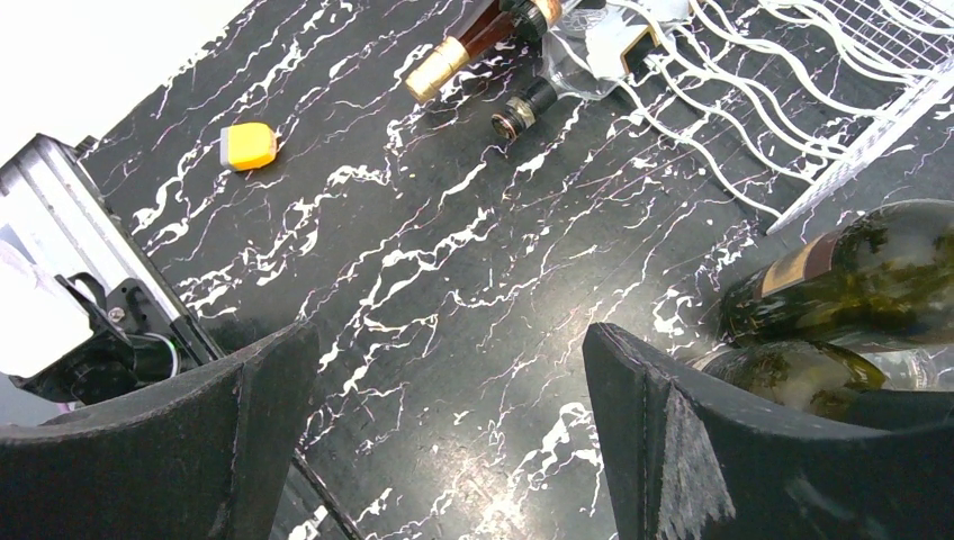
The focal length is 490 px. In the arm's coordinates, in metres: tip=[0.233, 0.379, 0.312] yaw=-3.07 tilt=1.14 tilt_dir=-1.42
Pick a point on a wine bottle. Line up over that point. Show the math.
Wine bottle: at (856, 293)
Spot straight below the gripper: (521, 379)
Gap right in the picture ~ 0.182 m
Gap up in the picture ~ 0.030 m
Picture right, in the arm's axes = (cos(yaw), sin(yaw)) = (cos(-3.07), sin(-3.07)) = (-0.997, -0.072)
Picture up, in the arm's axes = (-sin(yaw), cos(yaw)) = (0.072, -0.997)
Move = gap right * picture right + gap up * picture up = 0.182 * (-0.997, -0.072) + 0.030 * (0.072, -0.997) = (-0.179, -0.043) m
Target = tip + move = (0.233, 0.379) + (-0.179, -0.043) = (0.054, 0.336) m
Length of the move = sqrt((-0.179)**2 + (-0.043)**2) = 0.184 m
Already lined up (within 0.02 m)? 0.184 >= 0.02, so no
